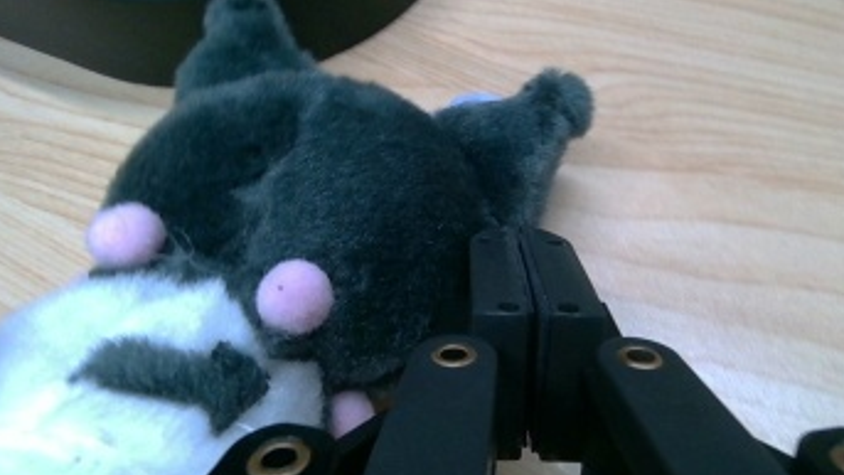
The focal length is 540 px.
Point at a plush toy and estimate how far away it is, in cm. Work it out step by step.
Pixel: (303, 195)
Endpoints: (108, 195), (369, 388)
Size in the image = √((369 − 108)² + (388 − 195)²) = 325 px
True size ≈ 4.9 cm
Depth = focal length × true size ÷ size in the image = 540 × 4.9 ÷ 325 = 8.1 cm
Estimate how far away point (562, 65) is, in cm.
16.5
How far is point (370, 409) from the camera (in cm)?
7.9
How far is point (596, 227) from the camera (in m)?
0.13
